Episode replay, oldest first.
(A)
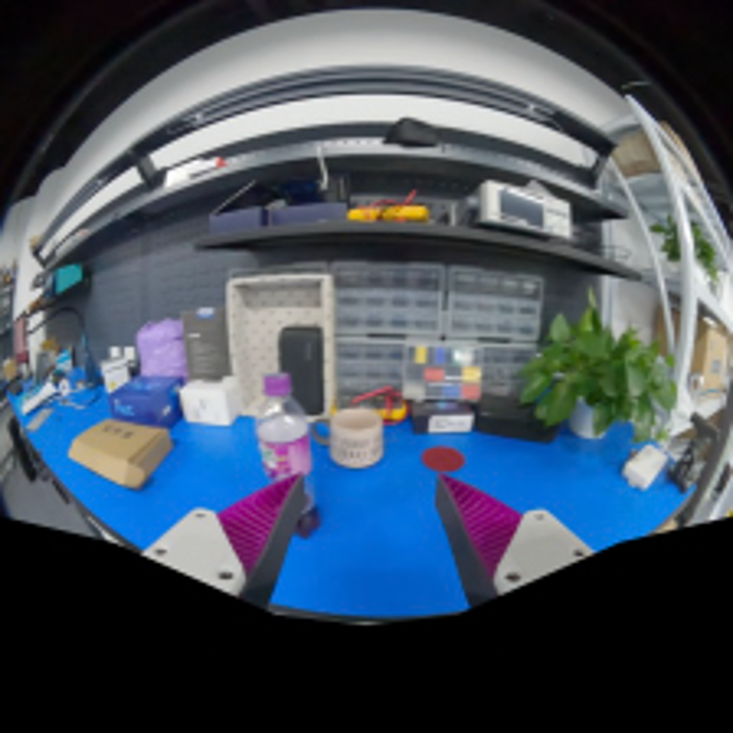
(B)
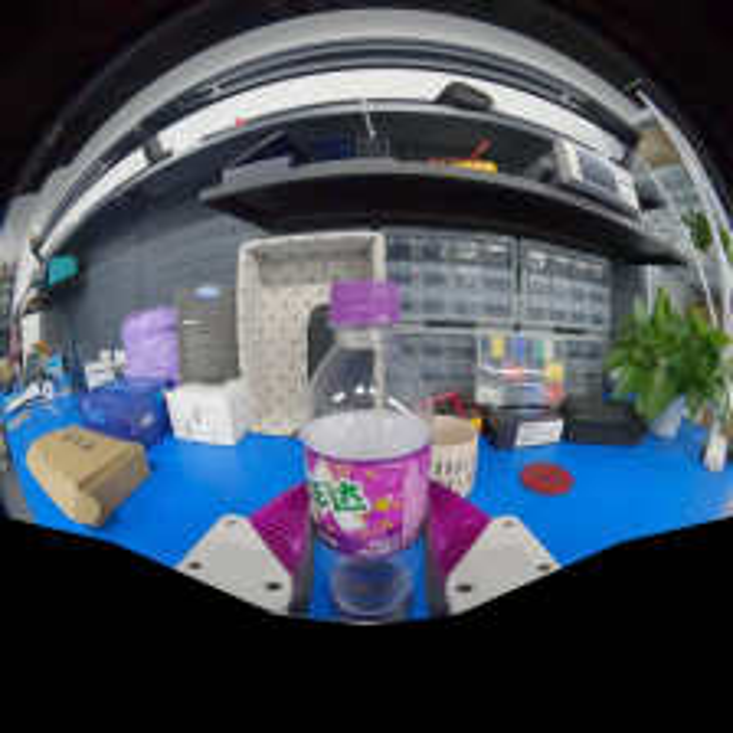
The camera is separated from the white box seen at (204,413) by 43.8 cm.
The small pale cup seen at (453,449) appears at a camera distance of 28.1 cm.
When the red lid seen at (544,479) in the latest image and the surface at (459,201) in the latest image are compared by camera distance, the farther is the surface at (459,201) in the latest image.
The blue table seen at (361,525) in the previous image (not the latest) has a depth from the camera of 37.8 cm.
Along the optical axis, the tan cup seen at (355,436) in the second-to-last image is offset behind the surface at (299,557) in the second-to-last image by 17.2 cm.
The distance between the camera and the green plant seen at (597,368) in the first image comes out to 47.3 cm.
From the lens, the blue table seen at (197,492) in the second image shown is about 30.5 cm away.
